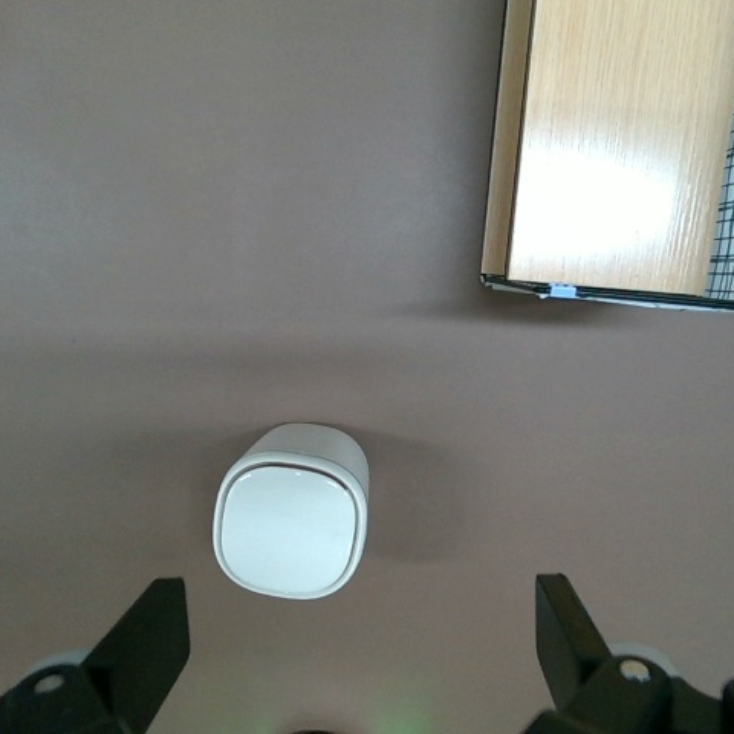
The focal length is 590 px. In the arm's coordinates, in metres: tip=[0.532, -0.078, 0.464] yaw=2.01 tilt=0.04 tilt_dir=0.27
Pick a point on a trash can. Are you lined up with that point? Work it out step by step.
Trash can: pixel (292, 511)
Going straight down, the gripper lands at: (400, 342)
Gap right in the image ≈ -0.093 m
Gap up in the image ≈ -0.128 m
Image right, in the arm's axes = (cos(yaw), sin(yaw)) = (cos(2.01), sin(2.01)) = (-0.425, 0.905)
Image up, in the arm's axes = (-sin(yaw), cos(yaw)) = (-0.905, -0.425)
Move = gap right × image right + gap up × image up = -0.093 × (-0.425, 0.905) + (-0.128) × (-0.905, -0.425) = (0.155, -0.030) m
New position = tip + move = (0.532, -0.078) + (0.155, -0.030) = (0.687, -0.108) m
Length of the move = √(0.155² + (-0.030)²) = 0.158 m
Lined up (within 0.02 m)? 0.158 ≥ 0.02, so no
